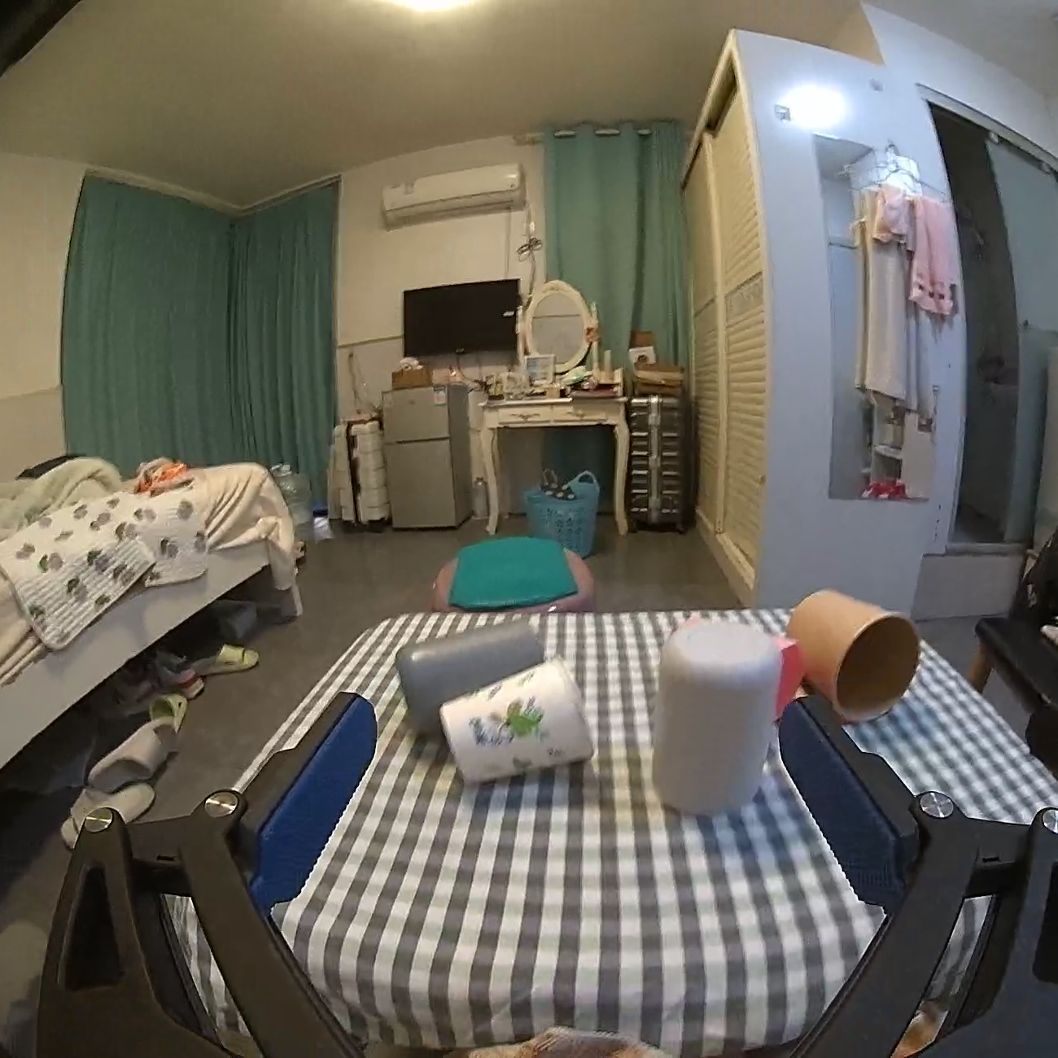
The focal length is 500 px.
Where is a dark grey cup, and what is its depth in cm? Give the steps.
Pixel: (465, 664)
Edges: (404, 695), (544, 652)
Size in the image = √((544 − 404)² + (695 − 652)²) = 146 px
True size ≈ 10.1 cm
Distance from the camera = focal length × true size / size in the image = 500 × 10.1 / 146 = 34.6 cm
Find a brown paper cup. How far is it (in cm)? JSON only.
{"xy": [859, 664], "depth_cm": 36.3}
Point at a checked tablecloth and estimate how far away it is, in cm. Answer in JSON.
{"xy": [595, 863], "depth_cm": 22.7}
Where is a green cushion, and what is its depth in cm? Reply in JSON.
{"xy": [513, 579], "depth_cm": 74.6}
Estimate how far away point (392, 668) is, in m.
0.428
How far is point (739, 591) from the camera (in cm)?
175.3
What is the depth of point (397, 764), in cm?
30.3
